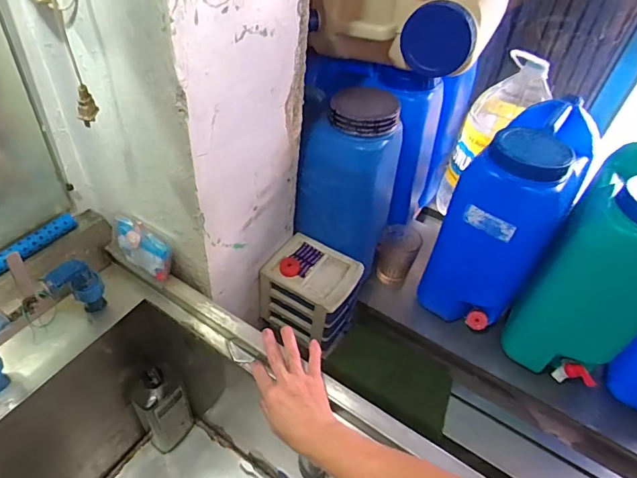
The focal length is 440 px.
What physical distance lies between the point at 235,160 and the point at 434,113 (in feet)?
1.629

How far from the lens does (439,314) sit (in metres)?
0.967

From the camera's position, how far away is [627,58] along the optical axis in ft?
3.204

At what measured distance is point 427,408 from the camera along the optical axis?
0.841 meters

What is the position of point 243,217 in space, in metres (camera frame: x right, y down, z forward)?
(-0.122, -0.034, 0.704)

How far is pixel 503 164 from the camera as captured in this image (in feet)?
2.308

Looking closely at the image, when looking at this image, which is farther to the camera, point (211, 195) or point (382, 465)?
point (211, 195)

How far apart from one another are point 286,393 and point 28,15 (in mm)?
568

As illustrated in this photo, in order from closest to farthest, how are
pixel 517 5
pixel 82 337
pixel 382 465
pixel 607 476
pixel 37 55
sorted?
pixel 382 465 → pixel 37 55 → pixel 82 337 → pixel 607 476 → pixel 517 5

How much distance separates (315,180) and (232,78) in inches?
13.05

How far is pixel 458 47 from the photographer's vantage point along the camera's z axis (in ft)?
2.427

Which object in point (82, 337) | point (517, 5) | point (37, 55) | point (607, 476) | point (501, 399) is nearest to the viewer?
point (37, 55)

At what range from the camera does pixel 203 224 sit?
1.997 feet

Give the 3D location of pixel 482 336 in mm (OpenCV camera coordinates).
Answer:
(335, 200, 929)

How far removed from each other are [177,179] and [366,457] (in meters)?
0.400

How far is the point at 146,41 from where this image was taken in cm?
45.1

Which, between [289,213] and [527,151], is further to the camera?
[289,213]

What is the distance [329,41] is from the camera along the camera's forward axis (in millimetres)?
829

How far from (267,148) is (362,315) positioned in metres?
0.469

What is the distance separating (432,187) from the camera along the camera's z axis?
1.180 meters

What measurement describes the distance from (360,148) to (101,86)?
409 millimetres

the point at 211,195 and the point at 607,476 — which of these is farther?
the point at 607,476

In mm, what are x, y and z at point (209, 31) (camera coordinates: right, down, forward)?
(-117, -221, 466)
